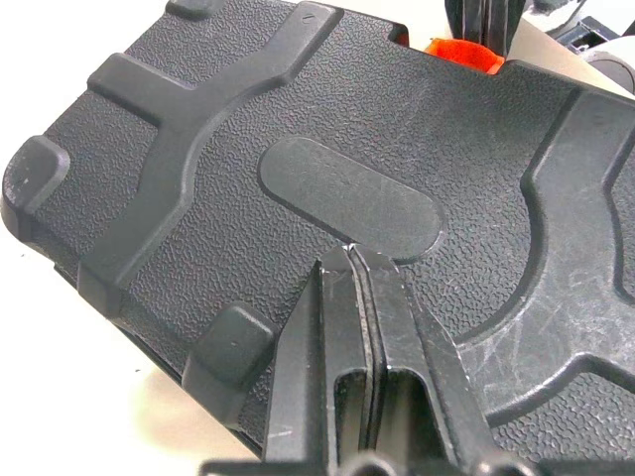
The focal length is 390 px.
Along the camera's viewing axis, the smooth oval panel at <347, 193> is 4.4 in out.
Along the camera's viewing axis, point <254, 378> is 3.8 in out.
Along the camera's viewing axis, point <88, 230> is 4.8 in out.
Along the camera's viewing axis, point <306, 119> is 4.9 in out.
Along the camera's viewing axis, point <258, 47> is 5.5 in out.
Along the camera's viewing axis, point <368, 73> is 5.0 in out.
